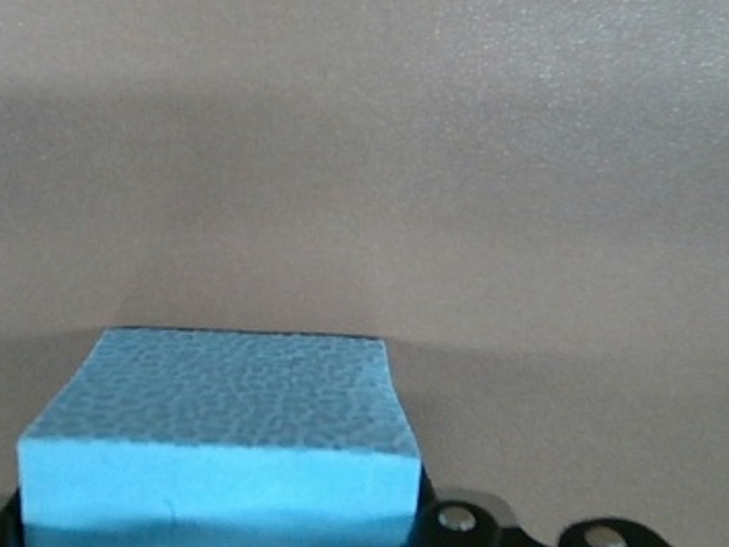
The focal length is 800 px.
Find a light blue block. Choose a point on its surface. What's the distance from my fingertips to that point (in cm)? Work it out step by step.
Where the fingertips would meet: pixel (235, 446), depth ≈ 16.4 cm
Light blue block: pixel (222, 481), depth ≈ 11.0 cm
Ahead = object depth - fingertip depth = 11.0 - 16.4 = -5.4 cm
Right of the fingertips ≈ 0.2 cm
Down from the fingertips ≈ -1.5 cm
Straight-line distance = √(ahead² + right² + down²) = √((-5.4)² + 0.2² + (-1.5)²) = 5.6 cm
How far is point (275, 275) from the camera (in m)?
0.169
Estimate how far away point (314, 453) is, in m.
0.110
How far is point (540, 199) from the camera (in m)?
0.168
